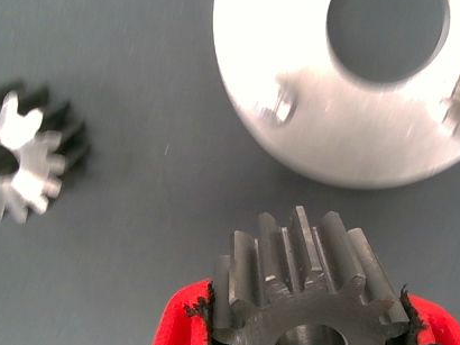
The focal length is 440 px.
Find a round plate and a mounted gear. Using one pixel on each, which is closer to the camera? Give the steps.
Round plate: at (349, 132), depth ~ 19.4 cm
Mounted gear: at (310, 314), depth ~ 8.2 cm
Comparison: 8.2 < 19.4
Answer: mounted gear
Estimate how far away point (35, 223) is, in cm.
20.7
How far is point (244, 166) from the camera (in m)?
0.202
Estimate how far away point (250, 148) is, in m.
0.199
